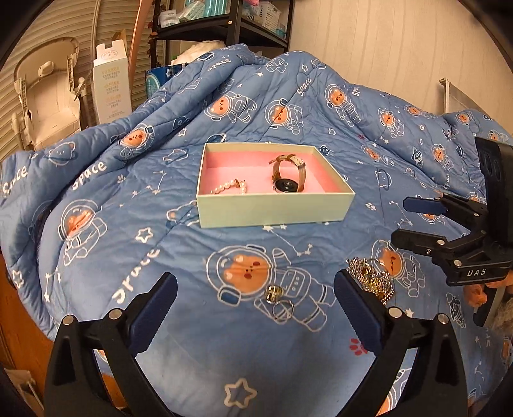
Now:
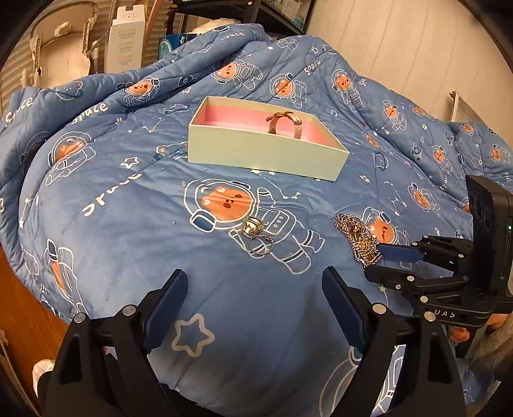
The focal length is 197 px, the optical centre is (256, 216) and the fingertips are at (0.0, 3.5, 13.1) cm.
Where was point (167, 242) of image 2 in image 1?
[202, 322]
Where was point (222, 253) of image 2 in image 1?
[252, 324]
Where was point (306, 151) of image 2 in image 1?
[313, 201]
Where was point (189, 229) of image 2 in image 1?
[219, 307]
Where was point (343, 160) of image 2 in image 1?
[350, 201]
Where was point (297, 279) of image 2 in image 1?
[316, 336]
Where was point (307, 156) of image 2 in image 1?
[315, 205]
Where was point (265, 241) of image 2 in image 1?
[286, 305]
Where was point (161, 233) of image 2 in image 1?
[195, 314]
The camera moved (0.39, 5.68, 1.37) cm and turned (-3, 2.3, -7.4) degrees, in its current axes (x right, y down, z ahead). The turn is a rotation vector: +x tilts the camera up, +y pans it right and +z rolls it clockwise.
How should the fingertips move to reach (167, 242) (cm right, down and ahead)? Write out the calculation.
Match in image 1: (202, 322)
Lens distortion: too large to triangulate
Depth ≈ 13.4 cm
Right of the camera ≈ -6.6 cm
Down from the camera ≈ 2.0 cm
From the fingertips = (right, down, depth) - fingertips = (-6.6, 2.0, 13.4) - (0.0, 3.5, 13.1) = (-6.6, -1.5, 0.3) cm
Between the fingers? no
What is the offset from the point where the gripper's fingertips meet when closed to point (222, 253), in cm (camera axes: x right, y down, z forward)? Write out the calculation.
Match in image 1: (252, 324)
Lens distortion: too large to triangulate
Depth ≈ 14.0 cm
Right of the camera ≈ -2.5 cm
Down from the camera ≈ 2.8 cm
From the fingertips = (right, down, depth) - fingertips = (-2.5, 2.8, 14.0) - (0.0, 3.5, 13.1) = (-2.5, -0.7, 0.9) cm
Between the fingers? maybe
